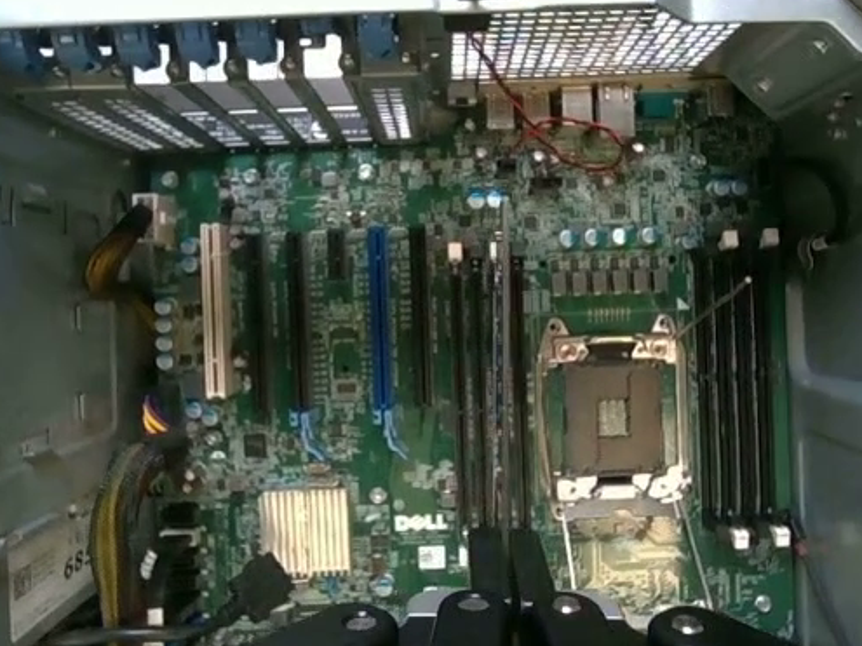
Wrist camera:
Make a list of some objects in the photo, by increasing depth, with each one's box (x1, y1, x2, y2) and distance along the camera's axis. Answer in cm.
- yellow black cable bundle: [84, 204, 155, 327]; 28.1 cm
- black cable connector: [111, 204, 153, 239]; 29.2 cm
- red wire: [467, 35, 627, 172]; 35.2 cm
- green circuit board: [150, 92, 792, 636]; 35.3 cm

